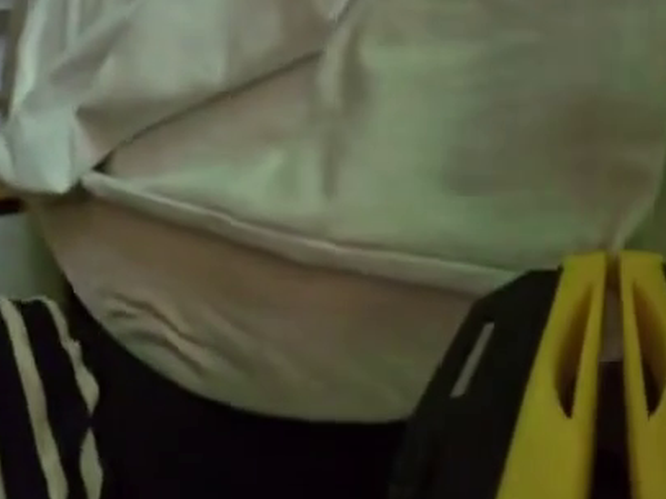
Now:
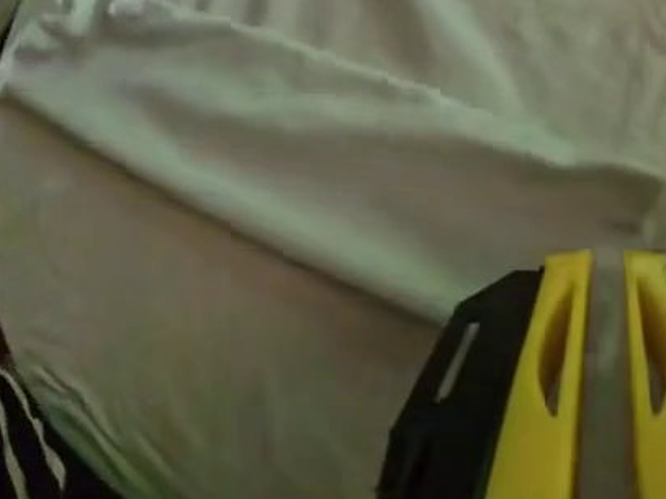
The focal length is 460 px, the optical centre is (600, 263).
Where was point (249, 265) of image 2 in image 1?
[283, 49]
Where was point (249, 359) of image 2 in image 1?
[296, 145]
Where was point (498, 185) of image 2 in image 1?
out of view
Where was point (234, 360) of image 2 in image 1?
[282, 155]
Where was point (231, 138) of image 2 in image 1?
out of view
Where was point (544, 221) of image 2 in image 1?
out of view
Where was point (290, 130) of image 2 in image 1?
out of view
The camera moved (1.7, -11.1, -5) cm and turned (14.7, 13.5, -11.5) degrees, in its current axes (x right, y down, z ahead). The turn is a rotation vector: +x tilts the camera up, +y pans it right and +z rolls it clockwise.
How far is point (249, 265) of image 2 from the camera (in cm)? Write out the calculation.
Match in image 1: (283, 49)
Lens distortion: too large to triangulate
Estimated depth ≈ 24.6 cm
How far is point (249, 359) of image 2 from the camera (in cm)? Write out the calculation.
Match in image 1: (296, 145)
Lens distortion: too large to triangulate
Estimated depth ≈ 24.0 cm
